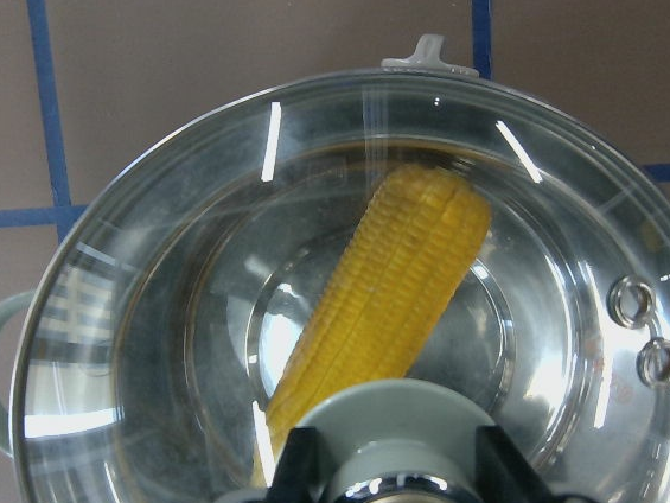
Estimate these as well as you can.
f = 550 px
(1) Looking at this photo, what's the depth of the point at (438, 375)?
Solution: That's 29.0 centimetres.
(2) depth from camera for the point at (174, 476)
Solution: That's 23.0 centimetres.
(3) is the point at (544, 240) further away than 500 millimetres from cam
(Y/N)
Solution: N
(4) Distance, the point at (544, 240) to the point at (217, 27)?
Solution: Straight line: 20.3 centimetres.
